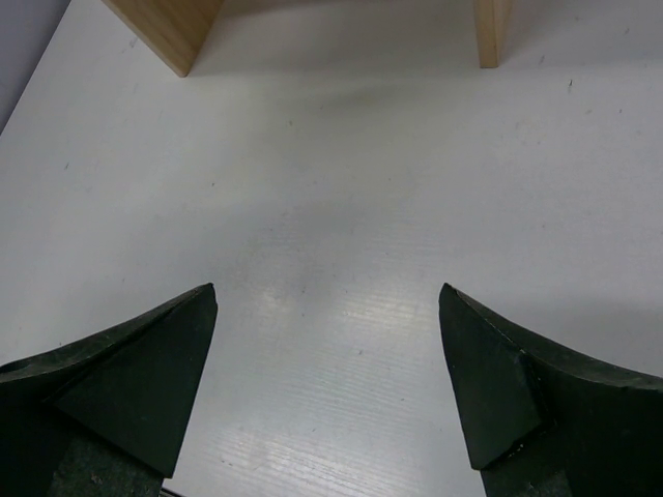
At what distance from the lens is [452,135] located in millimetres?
345

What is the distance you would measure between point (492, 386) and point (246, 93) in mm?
449

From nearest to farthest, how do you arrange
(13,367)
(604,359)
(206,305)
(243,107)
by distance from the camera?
(13,367) < (206,305) < (604,359) < (243,107)

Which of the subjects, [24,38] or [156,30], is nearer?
[156,30]

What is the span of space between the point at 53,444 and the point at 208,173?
0.405 meters

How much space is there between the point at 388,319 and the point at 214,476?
0.188 meters

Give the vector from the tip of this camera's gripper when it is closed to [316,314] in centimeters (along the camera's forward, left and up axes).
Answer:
(18.7, 1.4, -3.8)

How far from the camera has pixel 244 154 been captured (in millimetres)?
432

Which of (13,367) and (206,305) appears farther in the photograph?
(206,305)

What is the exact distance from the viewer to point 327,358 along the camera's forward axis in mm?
319

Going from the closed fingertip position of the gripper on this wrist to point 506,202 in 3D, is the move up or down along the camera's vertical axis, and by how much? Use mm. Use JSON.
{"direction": "up", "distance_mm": 52}

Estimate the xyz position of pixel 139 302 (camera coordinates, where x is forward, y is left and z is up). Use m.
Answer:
(0.418, 0.207, -0.058)

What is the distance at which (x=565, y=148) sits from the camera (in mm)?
304

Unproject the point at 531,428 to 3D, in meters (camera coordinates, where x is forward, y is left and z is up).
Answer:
(0.075, -0.036, -0.034)

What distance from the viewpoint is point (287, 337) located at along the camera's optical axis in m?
0.339

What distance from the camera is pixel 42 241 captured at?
52.2 centimetres

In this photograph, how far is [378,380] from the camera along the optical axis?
0.299m

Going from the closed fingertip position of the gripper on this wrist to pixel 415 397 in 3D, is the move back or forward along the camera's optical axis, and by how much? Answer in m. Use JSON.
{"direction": "forward", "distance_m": 0.135}

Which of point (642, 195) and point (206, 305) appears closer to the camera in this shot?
point (206, 305)

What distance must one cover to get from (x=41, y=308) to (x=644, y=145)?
61.7cm

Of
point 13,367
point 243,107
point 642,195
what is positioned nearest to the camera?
point 13,367

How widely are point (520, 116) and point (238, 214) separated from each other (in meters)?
0.270

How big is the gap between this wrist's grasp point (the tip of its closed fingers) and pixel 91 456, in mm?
86

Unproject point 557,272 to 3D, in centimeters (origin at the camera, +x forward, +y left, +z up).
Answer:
(27.7, -14.9, -1.8)

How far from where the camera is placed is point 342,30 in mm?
441

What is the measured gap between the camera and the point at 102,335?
97 mm

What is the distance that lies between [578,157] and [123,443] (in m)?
0.325
